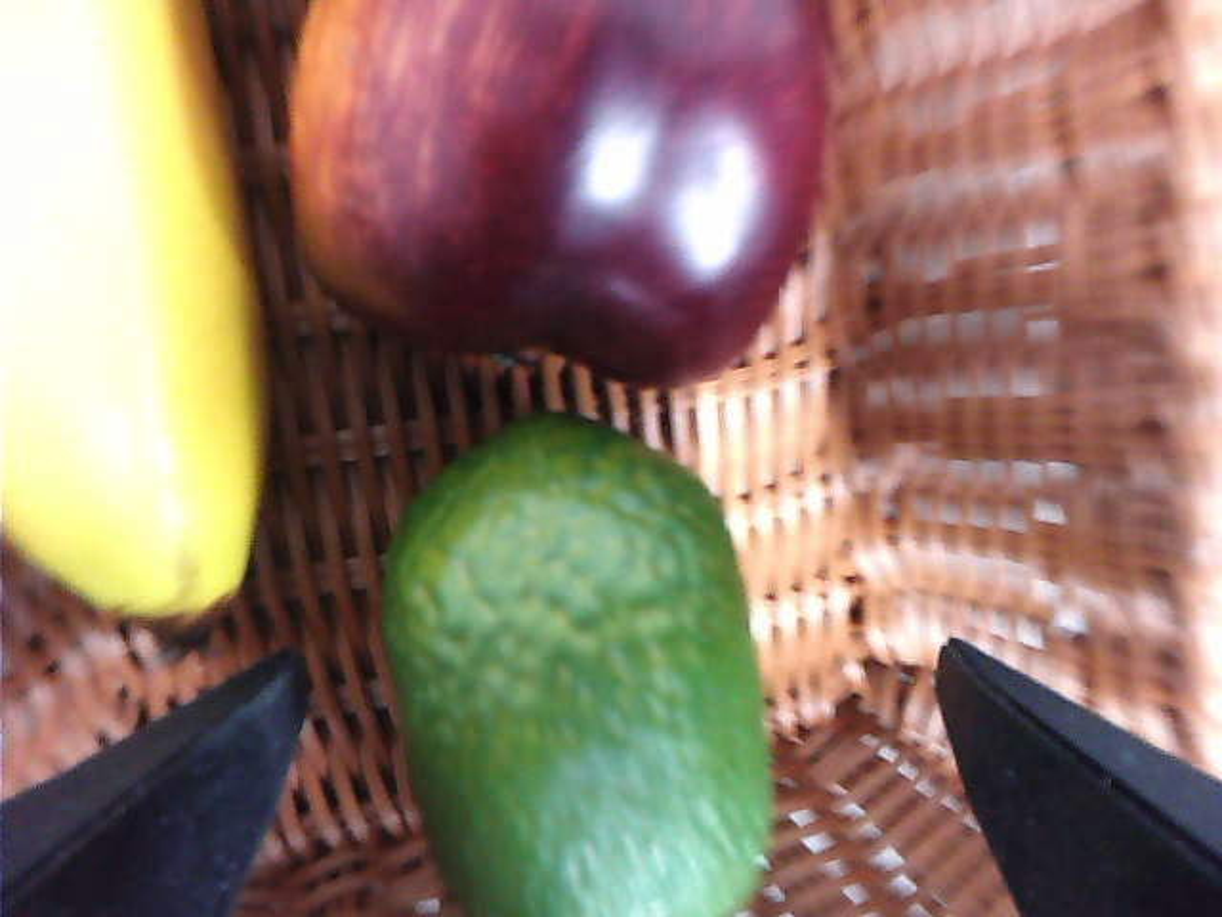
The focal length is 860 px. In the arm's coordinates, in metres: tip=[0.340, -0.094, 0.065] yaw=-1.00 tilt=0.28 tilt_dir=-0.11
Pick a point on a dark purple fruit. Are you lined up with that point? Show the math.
Dark purple fruit: at (571, 172)
Going straight down, the gripper lands at: (632, 668)
Gap right in the picture ≈ -0.010 m
Gap up in the picture ≈ 0.064 m
Picture right, in the arm's axes = (cos(yaw), sin(yaw)) = (cos(-1.00), sin(-1.00)) = (0.540, -0.841)
Picture up, in the arm's axes = (-sin(yaw), cos(yaw)) = (0.841, 0.540)
Move = gap right · picture right + gap up · picture up = -0.010 · (0.540, -0.841) + 0.064 · (0.841, 0.540) = (0.048, 0.043) m
Goal = tip + move = (0.340, -0.094) + (0.048, 0.043) = (0.388, -0.051) m
Distance to move = √(0.048² + 0.043²) = 0.064 m
Lined up (within 0.02 m)? 0.064 ≥ 0.02, so no
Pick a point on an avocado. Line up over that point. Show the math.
Avocado: at (571, 669)
Going straight down, the gripper lands at: (632, 668)
Gap right in the picture ≈ -0.011 m
Gap up in the picture ≈ 0.009 m
Picture right, in the arm's axes = (cos(yaw), sin(yaw)) = (cos(-1.00), sin(-1.00)) = (0.540, -0.841)
Picture up, in the arm's axes = (-sin(yaw), cos(yaw)) = (0.841, 0.540)
Move = gap right · picture right + gap up · picture up = -0.011 · (0.540, -0.841) + 0.009 · (0.841, 0.540) = (0.002, 0.014) m
Goal = tip + move = (0.340, -0.094) + (0.002, 0.014) = (0.342, -0.080) m
Distance to move = √(0.002² + 0.014²) = 0.014 m
Already lined up (within 0.02 m)? 0.014 < 0.02, so yes
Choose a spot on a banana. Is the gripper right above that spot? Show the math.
Banana: at (115, 304)
Going straight down, the gripper lands at: (632, 668)
Gap right in the picture ≈ -0.061 m
Gap up in the picture ≈ 0.051 m
Picture right, in the arm's axes = (cos(yaw), sin(yaw)) = (cos(-1.00), sin(-1.00)) = (0.540, -0.841)
Picture up, in the arm's axes = (-sin(yaw), cos(yaw)) = (0.841, 0.540)
Move = gap right · picture right + gap up · picture up = -0.061 · (0.540, -0.841) + 0.051 · (0.841, 0.540) = (0.010, 0.079) m
Goal = tip + move = (0.340, -0.094) + (0.010, 0.079) = (0.350, -0.015) m
Distance to move = √(0.010² + 0.079²) = 0.080 m
Lined up (within 0.02 m)? 0.080 ≥ 0.02, so no
